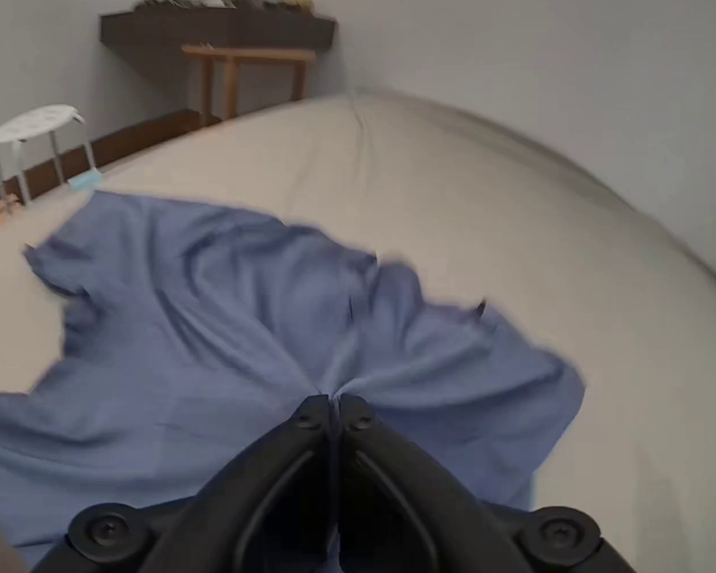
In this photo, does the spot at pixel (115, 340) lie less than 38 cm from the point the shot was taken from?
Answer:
Yes.
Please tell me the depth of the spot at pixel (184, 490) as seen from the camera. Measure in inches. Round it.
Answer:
6 in.
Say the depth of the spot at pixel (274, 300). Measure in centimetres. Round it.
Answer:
25 cm.
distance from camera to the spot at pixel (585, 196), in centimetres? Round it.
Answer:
80 cm.
